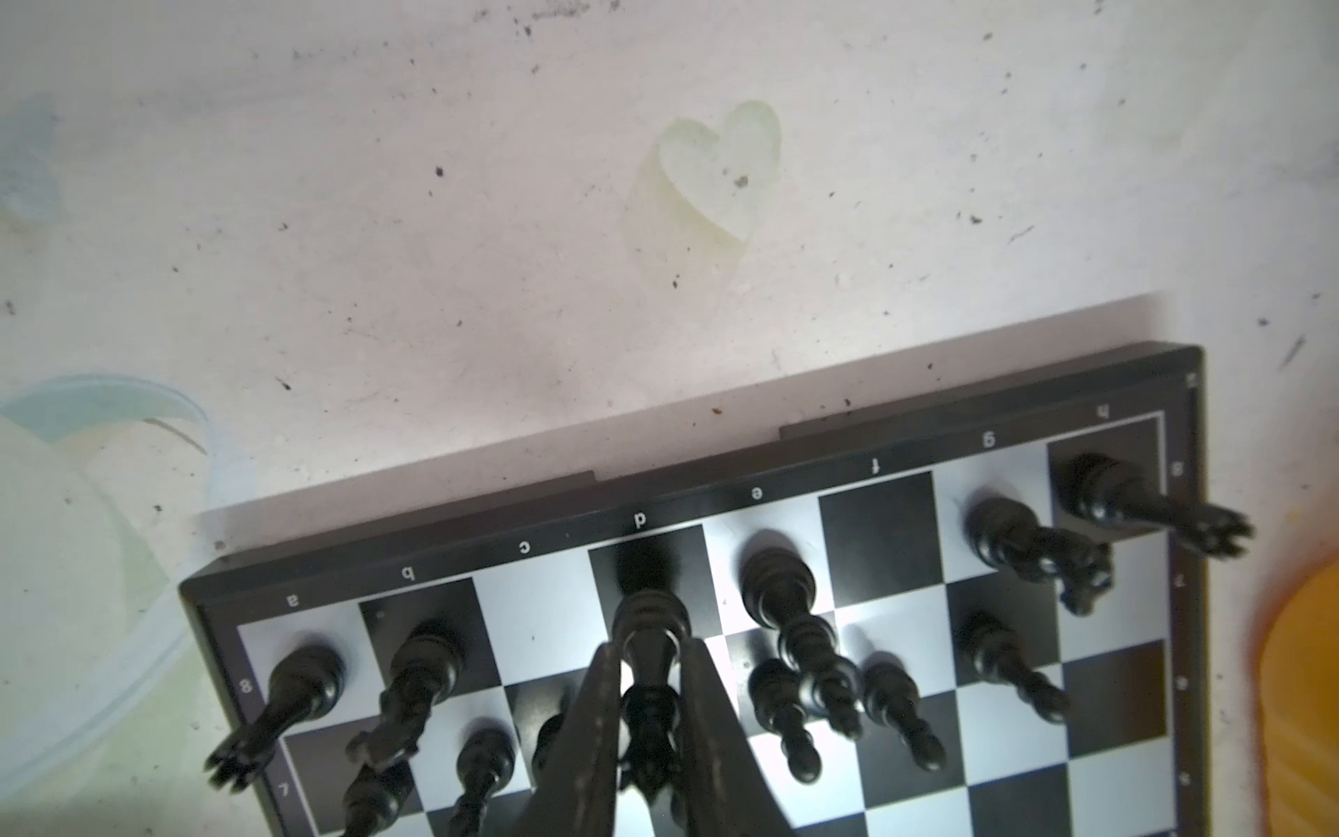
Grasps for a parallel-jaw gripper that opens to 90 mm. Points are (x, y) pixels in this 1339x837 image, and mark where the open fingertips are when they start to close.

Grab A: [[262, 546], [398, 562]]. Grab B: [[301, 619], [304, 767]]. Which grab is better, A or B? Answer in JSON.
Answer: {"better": "B", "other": "misses"}

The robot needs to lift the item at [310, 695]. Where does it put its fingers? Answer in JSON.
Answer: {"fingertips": [[237, 644], [354, 737]]}

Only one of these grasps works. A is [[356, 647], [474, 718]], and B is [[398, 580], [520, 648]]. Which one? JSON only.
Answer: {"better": "A", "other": "misses"}

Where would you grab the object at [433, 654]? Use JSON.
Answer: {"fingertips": [[357, 644], [478, 713]]}

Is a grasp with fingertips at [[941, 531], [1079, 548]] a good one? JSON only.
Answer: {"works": true}

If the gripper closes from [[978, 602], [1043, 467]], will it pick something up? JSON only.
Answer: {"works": true}

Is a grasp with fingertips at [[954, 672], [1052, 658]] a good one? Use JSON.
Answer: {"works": true}

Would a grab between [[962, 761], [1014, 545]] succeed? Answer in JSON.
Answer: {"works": false, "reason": "blocked"}

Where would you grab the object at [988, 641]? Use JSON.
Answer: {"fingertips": [[943, 656], [1058, 666]]}

